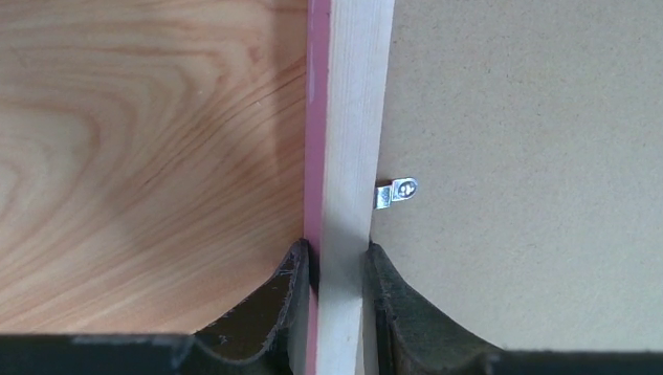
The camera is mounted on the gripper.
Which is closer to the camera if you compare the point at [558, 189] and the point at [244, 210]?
the point at [244, 210]

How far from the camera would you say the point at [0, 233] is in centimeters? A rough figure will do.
approximately 12 cm

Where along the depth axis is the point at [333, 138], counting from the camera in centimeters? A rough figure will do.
approximately 13 cm

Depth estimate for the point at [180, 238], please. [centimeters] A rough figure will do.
approximately 14 cm

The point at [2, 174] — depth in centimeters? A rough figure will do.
approximately 11 cm

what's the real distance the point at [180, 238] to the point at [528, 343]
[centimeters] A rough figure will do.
approximately 18 cm

